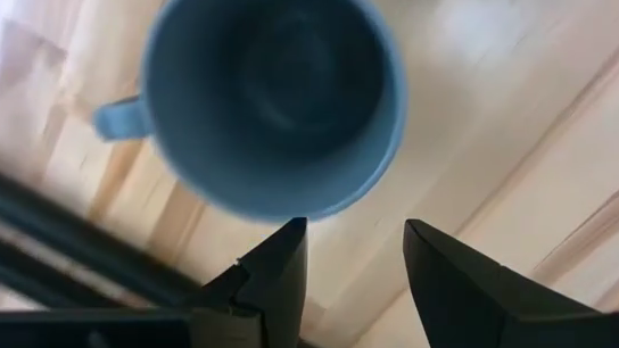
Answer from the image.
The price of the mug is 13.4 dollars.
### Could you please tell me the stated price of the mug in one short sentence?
The stated price of the mug is 13.4 dollars.

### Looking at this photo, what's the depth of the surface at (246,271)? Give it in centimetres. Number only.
7.2

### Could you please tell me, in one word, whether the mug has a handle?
Yes

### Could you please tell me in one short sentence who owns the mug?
I'm sorry, but I can't tell who owns the mug from this photo.

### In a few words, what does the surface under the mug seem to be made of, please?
Light-coloured wood

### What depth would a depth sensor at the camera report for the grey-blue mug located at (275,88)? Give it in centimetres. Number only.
19.4

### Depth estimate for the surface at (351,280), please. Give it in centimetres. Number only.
25.1

